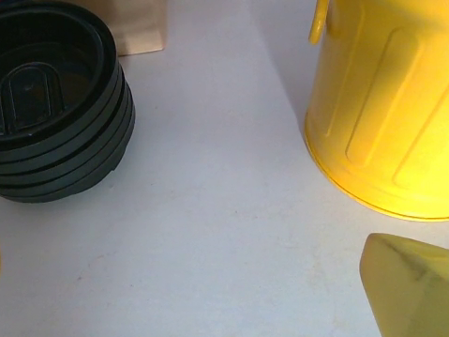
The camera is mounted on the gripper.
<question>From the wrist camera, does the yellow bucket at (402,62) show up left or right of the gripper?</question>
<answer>right</answer>
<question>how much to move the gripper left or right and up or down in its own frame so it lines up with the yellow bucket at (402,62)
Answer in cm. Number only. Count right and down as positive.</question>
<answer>6.7, -3.7</answer>
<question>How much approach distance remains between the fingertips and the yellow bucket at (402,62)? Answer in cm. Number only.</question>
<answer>3.9</answer>
